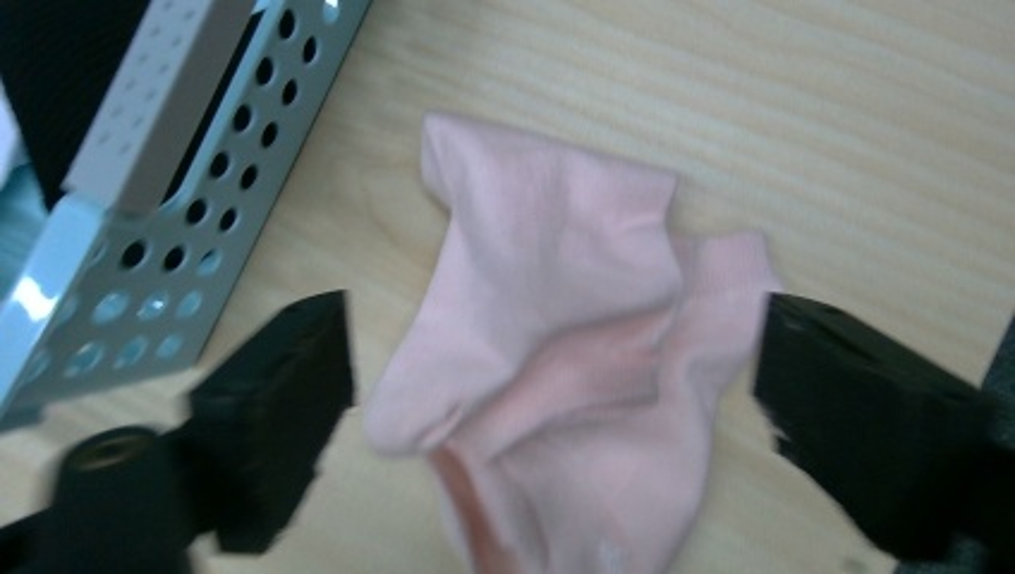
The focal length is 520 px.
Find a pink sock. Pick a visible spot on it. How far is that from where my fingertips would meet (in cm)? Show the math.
Where the fingertips would meet: at (547, 316), depth ≈ 11.2 cm
Pink sock: at (573, 467), depth ≈ 17.3 cm
Ahead = object depth - fingertip depth = 17.3 - 11.2 = 6.1 cm
Right of the fingertips ≈ 1.3 cm
Down from the fingertips ≈ 5.4 cm
Straight-line distance = sqrt(ahead^2 + right^2 + down^2) = sqrt(6.1^2 + 1.3^2 + 5.4^2) = 8.2 cm
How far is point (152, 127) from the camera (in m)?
0.104
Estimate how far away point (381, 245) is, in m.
0.184
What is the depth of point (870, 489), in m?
0.068
